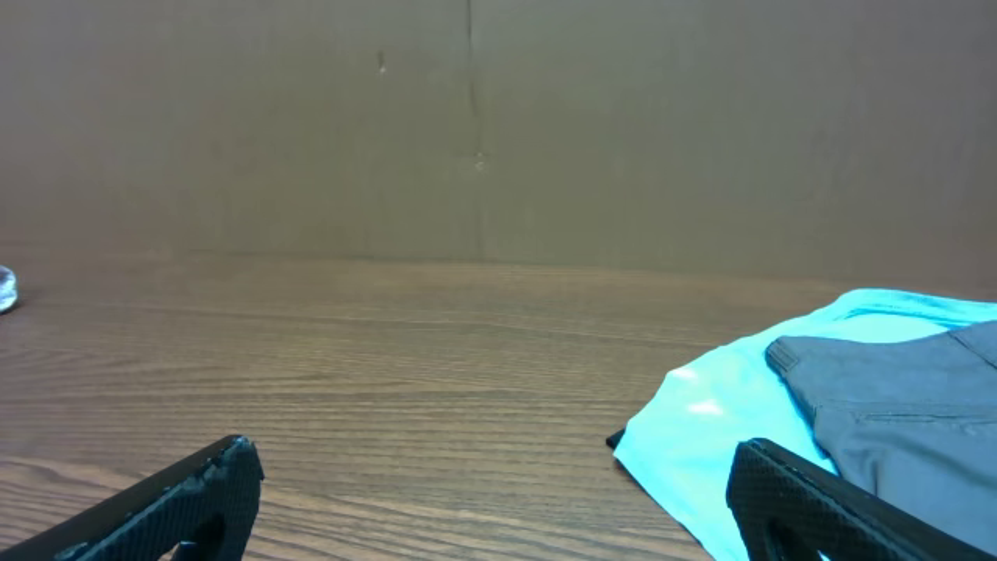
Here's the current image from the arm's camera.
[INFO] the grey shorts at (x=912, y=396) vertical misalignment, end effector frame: Down 15 cm
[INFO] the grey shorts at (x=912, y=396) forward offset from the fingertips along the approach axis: 21 cm
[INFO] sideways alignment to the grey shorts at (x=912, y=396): Right 29 cm
